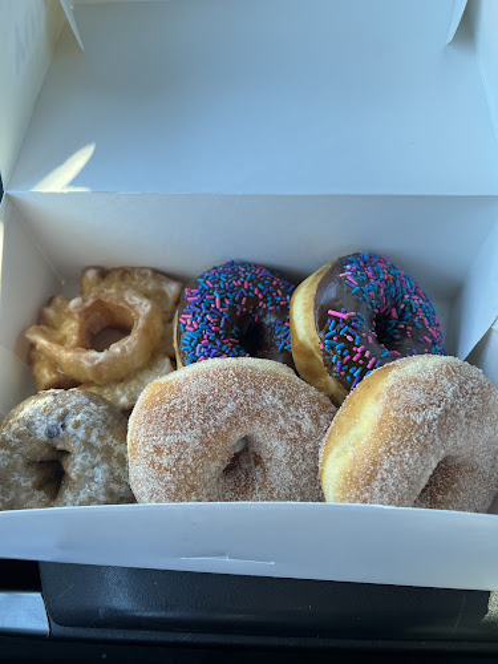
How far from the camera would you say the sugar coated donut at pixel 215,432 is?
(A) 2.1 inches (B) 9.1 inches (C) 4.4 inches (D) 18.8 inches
D
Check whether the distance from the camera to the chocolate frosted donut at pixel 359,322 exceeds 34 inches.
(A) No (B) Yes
A
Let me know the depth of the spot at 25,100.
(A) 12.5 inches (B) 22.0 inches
B
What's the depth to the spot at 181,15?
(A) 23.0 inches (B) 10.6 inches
A
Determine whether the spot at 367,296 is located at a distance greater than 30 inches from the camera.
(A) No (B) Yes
A
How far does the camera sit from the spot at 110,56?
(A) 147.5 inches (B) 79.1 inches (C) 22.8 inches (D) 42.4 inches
C
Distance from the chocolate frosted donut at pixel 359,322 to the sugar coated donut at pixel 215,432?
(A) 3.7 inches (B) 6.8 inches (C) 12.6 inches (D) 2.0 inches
A
